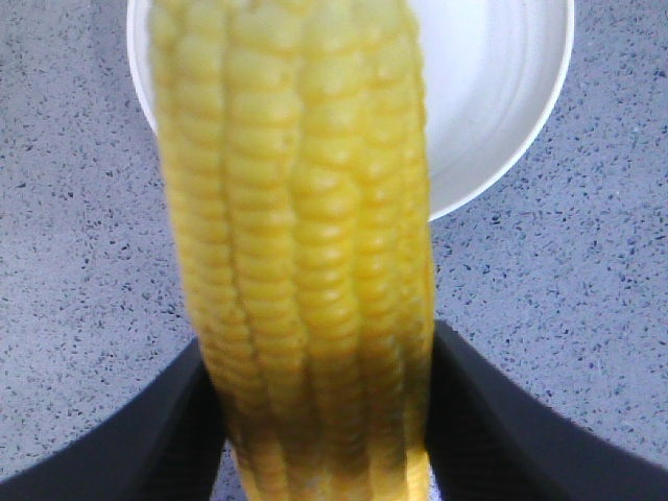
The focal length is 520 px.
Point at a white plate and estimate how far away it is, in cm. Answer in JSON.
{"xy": [497, 54], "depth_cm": 24.0}
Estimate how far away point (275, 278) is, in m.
0.079
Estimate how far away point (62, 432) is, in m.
0.255
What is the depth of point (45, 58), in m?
0.270
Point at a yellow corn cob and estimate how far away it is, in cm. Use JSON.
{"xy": [290, 114], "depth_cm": 7.0}
